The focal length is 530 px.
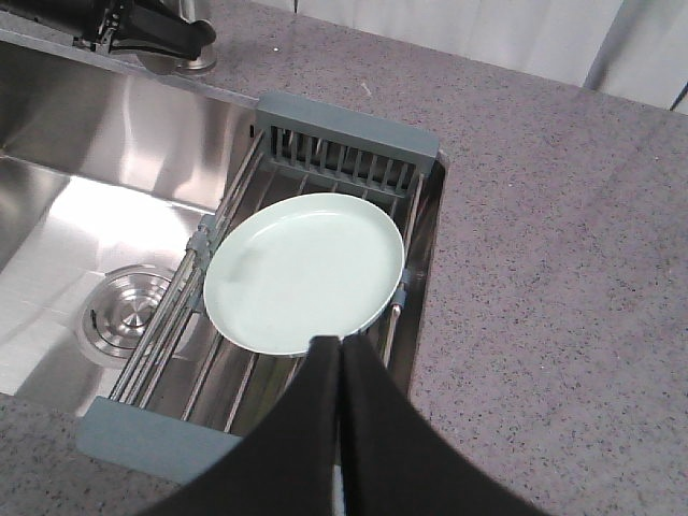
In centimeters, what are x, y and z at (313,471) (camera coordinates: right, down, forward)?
(-0.4, 2.9, 6.7)

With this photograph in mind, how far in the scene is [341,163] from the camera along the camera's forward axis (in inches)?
22.77

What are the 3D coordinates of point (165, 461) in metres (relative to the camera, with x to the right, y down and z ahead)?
(-0.110, 0.136, 0.330)

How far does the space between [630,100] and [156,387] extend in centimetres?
60.4

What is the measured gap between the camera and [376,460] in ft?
0.231

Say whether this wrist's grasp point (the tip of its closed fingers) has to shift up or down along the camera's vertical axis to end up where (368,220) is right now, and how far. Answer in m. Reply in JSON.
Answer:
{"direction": "up", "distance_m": 0.049}

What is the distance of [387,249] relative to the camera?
18.55 inches

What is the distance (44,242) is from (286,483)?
690 mm

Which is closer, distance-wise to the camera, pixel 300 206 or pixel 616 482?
pixel 616 482

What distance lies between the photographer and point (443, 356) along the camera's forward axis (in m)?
0.404

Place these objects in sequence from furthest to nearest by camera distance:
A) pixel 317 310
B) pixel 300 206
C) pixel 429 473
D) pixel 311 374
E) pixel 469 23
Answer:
pixel 469 23 → pixel 300 206 → pixel 317 310 → pixel 311 374 → pixel 429 473

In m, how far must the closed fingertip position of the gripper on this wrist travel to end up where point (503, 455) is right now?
0.289

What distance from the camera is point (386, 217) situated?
0.483 m

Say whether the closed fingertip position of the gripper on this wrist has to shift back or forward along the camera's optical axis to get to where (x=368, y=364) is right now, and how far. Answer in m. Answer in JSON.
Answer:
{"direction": "back", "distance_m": 0.020}

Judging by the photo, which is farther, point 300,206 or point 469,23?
point 469,23

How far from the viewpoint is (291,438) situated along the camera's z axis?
76 millimetres

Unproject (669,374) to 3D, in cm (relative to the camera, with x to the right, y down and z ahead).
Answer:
(24.8, 10.2, 40.9)

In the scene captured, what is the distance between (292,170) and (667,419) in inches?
16.27

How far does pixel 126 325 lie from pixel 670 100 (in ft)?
2.240

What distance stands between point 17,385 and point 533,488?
0.500 m

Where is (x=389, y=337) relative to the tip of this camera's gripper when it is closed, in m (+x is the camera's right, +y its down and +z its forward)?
(0.036, 0.046, 0.301)

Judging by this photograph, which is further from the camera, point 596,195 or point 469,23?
point 469,23

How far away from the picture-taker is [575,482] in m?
0.354

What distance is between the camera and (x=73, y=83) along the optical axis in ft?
1.955

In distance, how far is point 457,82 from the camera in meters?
0.619

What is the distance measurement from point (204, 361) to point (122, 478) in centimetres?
14.1

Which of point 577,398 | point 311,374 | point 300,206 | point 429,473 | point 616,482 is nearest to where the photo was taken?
point 429,473
